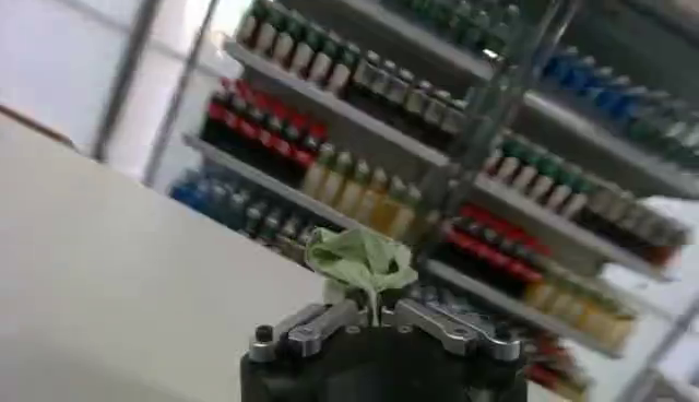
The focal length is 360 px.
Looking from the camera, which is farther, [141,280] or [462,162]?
[462,162]

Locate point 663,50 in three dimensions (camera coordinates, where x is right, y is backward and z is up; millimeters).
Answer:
(1140, -1306, 564)

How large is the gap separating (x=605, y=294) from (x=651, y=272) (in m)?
0.178

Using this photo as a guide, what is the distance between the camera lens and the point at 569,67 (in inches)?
50.86

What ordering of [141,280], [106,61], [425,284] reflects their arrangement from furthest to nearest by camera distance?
1. [106,61]
2. [425,284]
3. [141,280]

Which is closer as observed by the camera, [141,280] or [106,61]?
[141,280]

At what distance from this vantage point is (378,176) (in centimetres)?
133.9

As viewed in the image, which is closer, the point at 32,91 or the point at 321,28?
the point at 321,28

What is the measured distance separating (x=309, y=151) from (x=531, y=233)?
1078 mm

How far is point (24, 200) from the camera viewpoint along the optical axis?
0.428 metres

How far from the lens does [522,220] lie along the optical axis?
162.2cm

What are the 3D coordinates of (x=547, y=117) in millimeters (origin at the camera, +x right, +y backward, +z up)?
(732, -1329, 328)

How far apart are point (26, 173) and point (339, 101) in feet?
3.028

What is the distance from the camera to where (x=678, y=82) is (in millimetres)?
1417

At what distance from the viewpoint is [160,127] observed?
1.885 metres

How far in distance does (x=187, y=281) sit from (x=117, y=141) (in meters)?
1.862

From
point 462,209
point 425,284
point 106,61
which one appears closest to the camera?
point 462,209

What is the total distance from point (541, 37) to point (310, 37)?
0.764m

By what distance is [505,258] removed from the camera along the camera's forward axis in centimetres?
137.3

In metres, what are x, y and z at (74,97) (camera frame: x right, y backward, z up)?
(-1.443, -1.870, 0.565)

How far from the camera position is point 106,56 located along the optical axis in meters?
1.821

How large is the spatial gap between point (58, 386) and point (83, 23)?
2.172 m

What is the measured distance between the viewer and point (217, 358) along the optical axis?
14.03 inches
